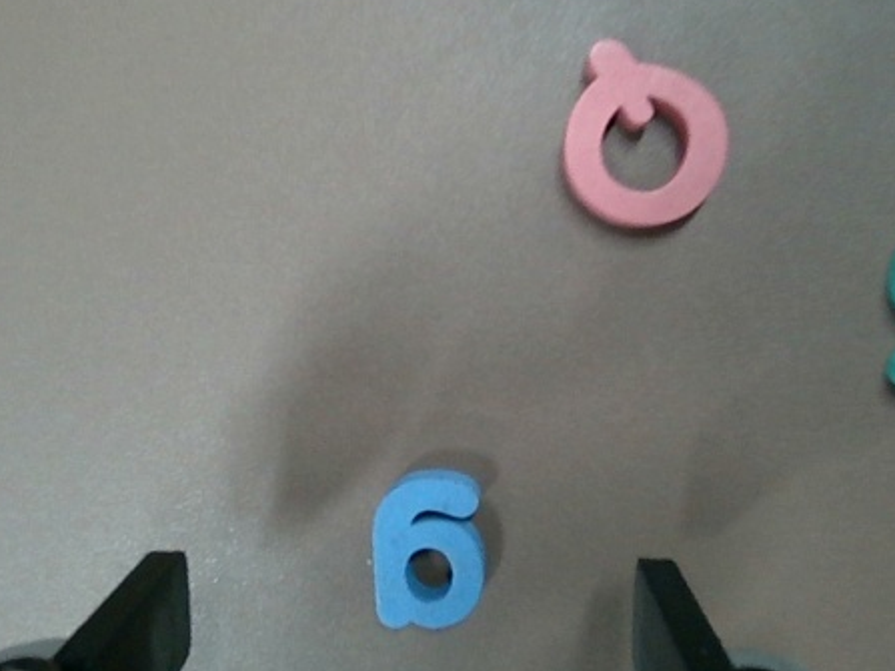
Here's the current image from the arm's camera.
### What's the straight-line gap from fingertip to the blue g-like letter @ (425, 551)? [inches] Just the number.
0.4

